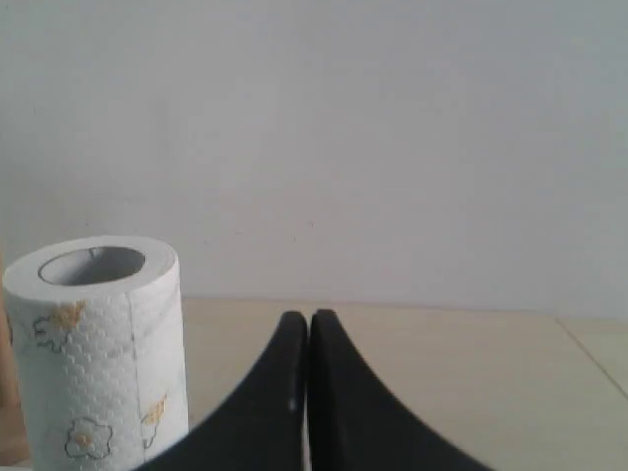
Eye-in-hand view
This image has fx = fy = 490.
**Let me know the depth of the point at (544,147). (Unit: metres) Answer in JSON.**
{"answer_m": 0.623}

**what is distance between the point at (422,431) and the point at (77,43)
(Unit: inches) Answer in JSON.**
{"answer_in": 25.8}

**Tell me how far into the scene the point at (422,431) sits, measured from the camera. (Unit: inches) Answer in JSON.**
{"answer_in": 2.8}

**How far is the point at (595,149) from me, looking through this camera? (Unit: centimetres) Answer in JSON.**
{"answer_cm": 62.2}

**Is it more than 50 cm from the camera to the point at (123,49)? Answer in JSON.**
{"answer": true}

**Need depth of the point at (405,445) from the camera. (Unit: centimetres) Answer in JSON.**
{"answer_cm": 6.6}

